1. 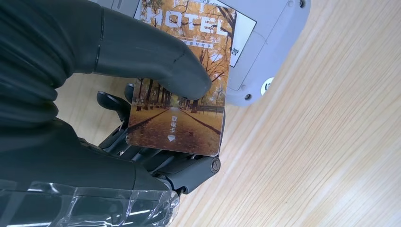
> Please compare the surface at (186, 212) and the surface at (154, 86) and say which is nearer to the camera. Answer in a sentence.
Comparing the surface at (186, 212) with the surface at (154, 86), the nearer to the camera is the surface at (154, 86).
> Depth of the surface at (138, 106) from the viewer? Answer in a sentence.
From the viewpoint of this photo, the surface at (138, 106) is 12.7 cm away.
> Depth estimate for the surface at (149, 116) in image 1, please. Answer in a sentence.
Along the camera's viewing axis, the surface at (149, 116) in image 1 is 12.6 cm out.
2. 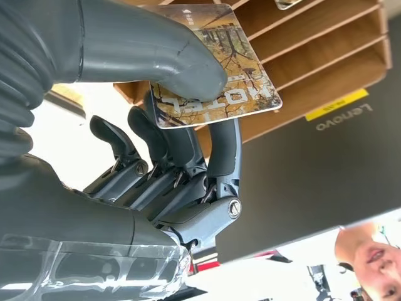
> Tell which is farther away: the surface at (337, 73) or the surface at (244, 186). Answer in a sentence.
Of the surface at (337, 73) and the surface at (244, 186), the camera is farther from the surface at (244, 186).
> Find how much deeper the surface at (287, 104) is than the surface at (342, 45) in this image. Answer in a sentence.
The surface at (287, 104) is more remote from the camera than the surface at (342, 45) by 3.5 cm.
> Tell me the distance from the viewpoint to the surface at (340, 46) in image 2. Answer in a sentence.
The surface at (340, 46) in image 2 sits 21.0 cm from the camera.
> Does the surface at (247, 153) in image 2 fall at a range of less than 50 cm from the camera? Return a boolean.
True
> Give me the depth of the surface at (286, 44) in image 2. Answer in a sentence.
The depth at the surface at (286, 44) in image 2 is 20.5 cm.
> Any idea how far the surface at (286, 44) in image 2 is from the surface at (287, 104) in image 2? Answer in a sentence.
The direct distance between the surface at (286, 44) in image 2 and the surface at (287, 104) in image 2 works out to 5.7 cm.
